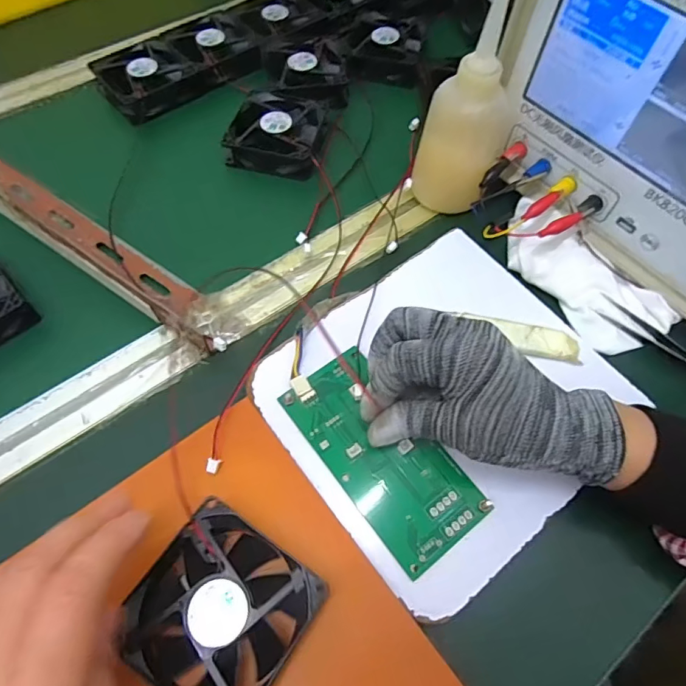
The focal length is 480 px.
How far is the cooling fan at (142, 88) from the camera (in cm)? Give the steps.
Edges: (110, 103), (197, 64)
Actual span ≈ 9.5 cm
Span in pixels = √((197 - 110)² + (103 - 64)²) = 95 px
Distance = focal length · actual span / span in pixels = 480 · 9.5 / 95 = 48.0 cm
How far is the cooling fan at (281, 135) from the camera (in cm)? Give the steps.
Edges: (225, 132), (321, 153)
Actual span ≈ 9.2 cm
Span in pixels = √((321 - 225)² + (153 - 132)²) = 98 px
Distance = focal length · actual span / span in pixels = 480 · 9.2 / 98 = 45.1 cm
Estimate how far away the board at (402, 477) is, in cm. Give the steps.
Edges: (305, 378), (453, 545)
Actual span ≈ 13.8 cm
Span in pixels = √((453 - 305)² + (545 - 378)²) = 223 px
Distance = focal length · actual span / span in pixels = 480 · 13.8 / 223 = 29.7 cm
